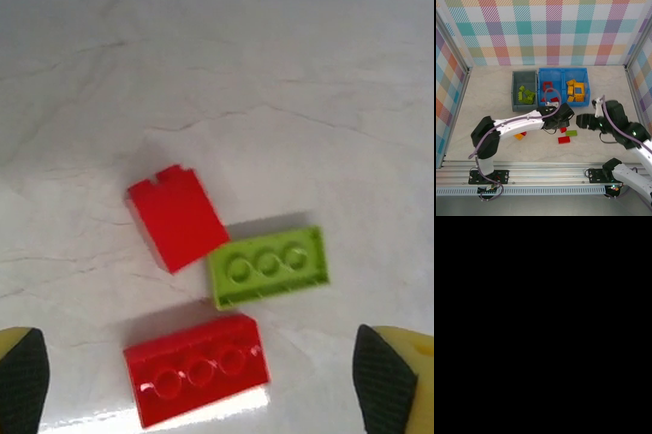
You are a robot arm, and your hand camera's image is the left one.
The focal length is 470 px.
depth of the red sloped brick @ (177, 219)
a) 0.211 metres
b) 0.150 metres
a)
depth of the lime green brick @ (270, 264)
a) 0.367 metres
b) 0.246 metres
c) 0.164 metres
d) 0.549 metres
b)
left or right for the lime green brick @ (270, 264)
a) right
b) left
a)
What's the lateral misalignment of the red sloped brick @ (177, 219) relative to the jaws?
0.009 metres left
